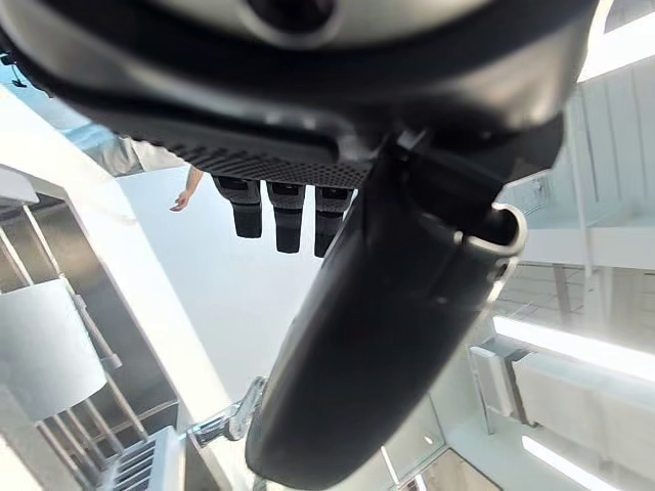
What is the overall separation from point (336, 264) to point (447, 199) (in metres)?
0.03

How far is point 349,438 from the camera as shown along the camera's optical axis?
0.09m

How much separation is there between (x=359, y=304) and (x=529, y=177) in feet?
0.16

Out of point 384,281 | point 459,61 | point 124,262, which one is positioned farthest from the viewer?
point 124,262

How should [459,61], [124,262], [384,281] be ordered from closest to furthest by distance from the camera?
[459,61]
[384,281]
[124,262]

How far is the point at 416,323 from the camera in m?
0.08

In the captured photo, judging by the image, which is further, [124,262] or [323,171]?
[124,262]

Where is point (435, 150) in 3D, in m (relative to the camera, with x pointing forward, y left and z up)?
(0.065, -0.020, 0.022)

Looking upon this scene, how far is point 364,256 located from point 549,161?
1.79 inches

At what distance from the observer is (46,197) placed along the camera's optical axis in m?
0.42

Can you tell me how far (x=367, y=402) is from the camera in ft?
0.29

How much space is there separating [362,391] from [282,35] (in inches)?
3.29

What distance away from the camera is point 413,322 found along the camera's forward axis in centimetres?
7.8

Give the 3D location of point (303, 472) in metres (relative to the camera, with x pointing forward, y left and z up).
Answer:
(0.106, 0.013, -0.073)

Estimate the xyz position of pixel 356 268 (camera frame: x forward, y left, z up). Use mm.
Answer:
(75, -4, -3)

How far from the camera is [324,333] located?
0.08 meters

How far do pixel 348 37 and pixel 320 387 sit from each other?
0.08 meters

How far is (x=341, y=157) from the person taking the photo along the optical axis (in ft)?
0.23

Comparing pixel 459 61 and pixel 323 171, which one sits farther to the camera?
pixel 323 171

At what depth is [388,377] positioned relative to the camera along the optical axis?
0.09 metres

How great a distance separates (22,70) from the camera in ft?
0.19

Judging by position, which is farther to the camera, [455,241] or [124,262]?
[124,262]
